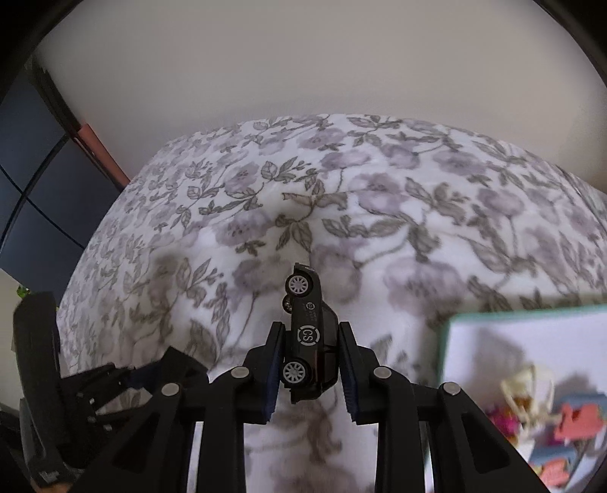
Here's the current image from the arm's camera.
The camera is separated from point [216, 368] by 194 millimeters.
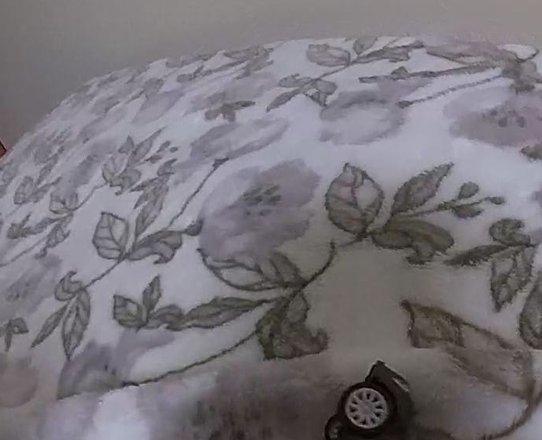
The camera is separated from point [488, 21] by 289 millimeters.
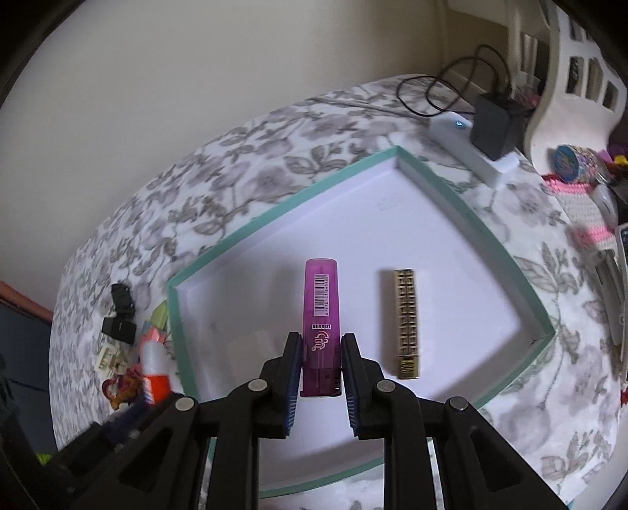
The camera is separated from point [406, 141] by 248 millimeters.
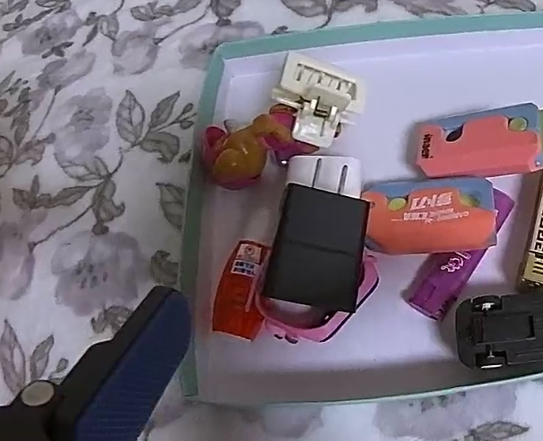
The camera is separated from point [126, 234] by 306 millimeters.
